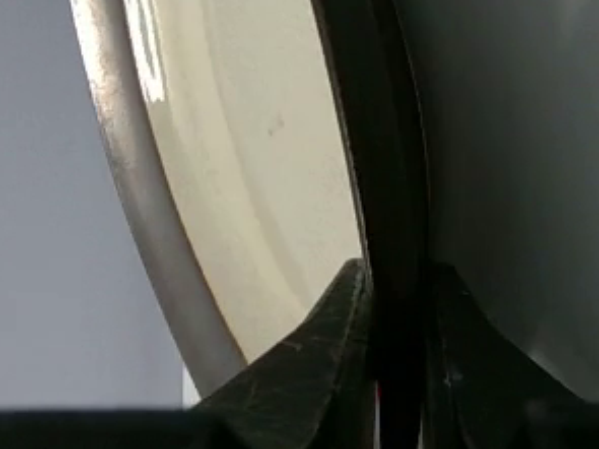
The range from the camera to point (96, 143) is 37.9 cm.
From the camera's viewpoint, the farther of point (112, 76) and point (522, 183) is point (112, 76).
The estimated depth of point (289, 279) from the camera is 21.4 cm.
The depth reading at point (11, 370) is 46.5 cm.
